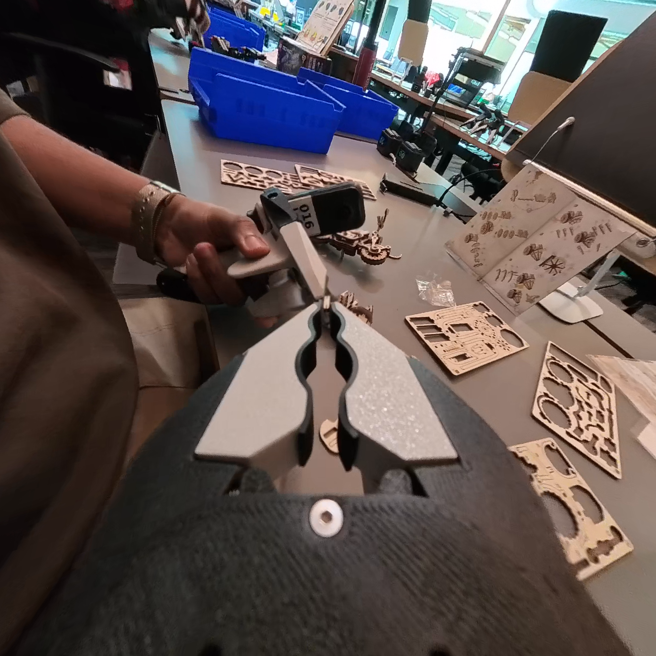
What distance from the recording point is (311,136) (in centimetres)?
63.8

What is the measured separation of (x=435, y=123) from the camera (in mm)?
2097

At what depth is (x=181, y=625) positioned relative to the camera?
3.9cm

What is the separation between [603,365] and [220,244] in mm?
527

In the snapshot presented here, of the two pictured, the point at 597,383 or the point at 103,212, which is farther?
the point at 597,383

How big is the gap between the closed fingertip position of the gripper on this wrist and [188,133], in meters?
0.603

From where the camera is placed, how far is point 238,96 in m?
0.521

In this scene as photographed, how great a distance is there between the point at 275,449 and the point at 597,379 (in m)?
0.479

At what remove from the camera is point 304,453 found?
0.241 ft

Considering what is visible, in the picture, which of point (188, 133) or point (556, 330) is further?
point (188, 133)

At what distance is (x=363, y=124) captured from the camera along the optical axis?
2.965 feet

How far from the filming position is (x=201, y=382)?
311mm

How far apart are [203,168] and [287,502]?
54.3 centimetres

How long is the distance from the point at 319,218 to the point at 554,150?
0.428 meters

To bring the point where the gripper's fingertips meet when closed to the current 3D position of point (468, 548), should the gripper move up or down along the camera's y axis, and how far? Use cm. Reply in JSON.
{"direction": "down", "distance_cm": 5.2}

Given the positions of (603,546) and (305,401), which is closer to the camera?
(305,401)

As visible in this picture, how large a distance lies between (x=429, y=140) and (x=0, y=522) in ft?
3.280

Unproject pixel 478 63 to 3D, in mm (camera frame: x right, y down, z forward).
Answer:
(959, -1688, 1754)

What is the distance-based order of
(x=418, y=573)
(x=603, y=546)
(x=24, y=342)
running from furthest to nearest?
(x=603, y=546) → (x=24, y=342) → (x=418, y=573)

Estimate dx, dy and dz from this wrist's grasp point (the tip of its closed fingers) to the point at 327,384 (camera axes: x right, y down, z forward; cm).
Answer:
(0.0, 6.6, 9.7)

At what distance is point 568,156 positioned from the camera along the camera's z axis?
0.419 meters

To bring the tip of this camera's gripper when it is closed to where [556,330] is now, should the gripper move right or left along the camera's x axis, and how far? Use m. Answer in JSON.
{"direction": "right", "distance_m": 0.353}

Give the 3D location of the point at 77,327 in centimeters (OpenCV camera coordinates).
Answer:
(-18.4, 0.0, 20.2)

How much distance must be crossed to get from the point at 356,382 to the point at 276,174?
21.72 inches

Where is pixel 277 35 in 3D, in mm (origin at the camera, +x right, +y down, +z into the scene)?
(-522, -3027, 2851)

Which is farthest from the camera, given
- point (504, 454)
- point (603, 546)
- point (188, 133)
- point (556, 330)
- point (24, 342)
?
point (188, 133)

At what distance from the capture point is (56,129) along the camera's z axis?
866 mm
